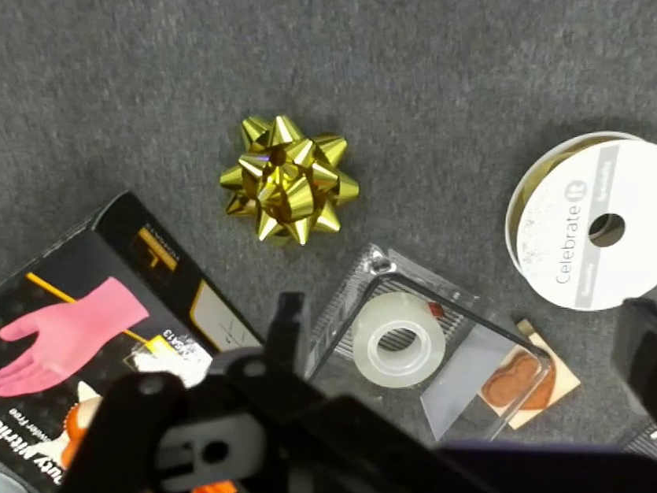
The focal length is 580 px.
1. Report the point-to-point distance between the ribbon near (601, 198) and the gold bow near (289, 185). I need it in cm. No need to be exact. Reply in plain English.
The real-world distance between the ribbon near (601, 198) and the gold bow near (289, 185) is approximately 16 cm.
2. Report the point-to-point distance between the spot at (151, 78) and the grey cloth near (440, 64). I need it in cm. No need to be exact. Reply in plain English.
The real-world distance between the spot at (151, 78) and the grey cloth near (440, 64) is approximately 14 cm.
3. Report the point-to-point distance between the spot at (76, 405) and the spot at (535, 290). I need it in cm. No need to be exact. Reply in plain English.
The real-world distance between the spot at (76, 405) and the spot at (535, 290) is approximately 26 cm.
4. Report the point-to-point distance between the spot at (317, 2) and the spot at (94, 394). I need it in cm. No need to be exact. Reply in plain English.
The real-world distance between the spot at (317, 2) and the spot at (94, 394) is approximately 22 cm.
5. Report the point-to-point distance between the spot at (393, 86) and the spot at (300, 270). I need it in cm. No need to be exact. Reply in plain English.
The real-world distance between the spot at (393, 86) and the spot at (300, 270) is approximately 11 cm.
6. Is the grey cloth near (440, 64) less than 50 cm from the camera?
Yes
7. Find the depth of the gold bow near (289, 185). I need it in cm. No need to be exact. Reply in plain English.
The range from the camera to the gold bow near (289, 185) is 29 cm.
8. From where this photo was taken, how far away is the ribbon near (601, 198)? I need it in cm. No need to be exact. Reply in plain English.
Along the camera's viewing axis, the ribbon near (601, 198) is 30 cm out.
